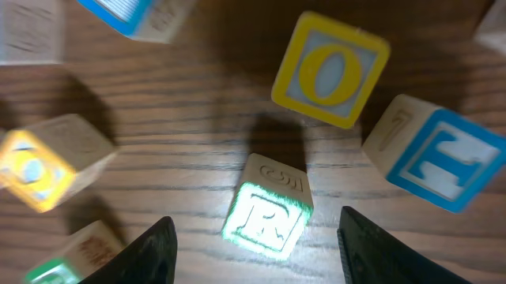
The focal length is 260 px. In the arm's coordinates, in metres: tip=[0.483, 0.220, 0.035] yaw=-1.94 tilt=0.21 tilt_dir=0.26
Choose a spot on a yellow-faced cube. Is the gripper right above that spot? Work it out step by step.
Yellow-faced cube: at (57, 153)
Where the gripper would land: (252, 221)
Error right in the picture: about -0.083 m
Error up in the picture: about 0.025 m
Picture right, in the arm's axes = (cos(yaw), sin(yaw)) = (cos(-1.94), sin(-1.94)) = (-0.361, -0.933)
Picture up, in the arm's axes = (-sin(yaw), cos(yaw)) = (0.933, -0.361)
Move = error right * picture right + error up * picture up = -0.083 * (-0.361, -0.933) + 0.025 * (0.933, -0.361) = (0.053, 0.068) m
New position = tip + move = (0.483, 0.220) + (0.053, 0.068) = (0.536, 0.288) m
Length of the move = sqrt(0.053^2 + 0.068^2) = 0.086 m
Lined up (within 0.02 m)? 0.086 >= 0.02, so no
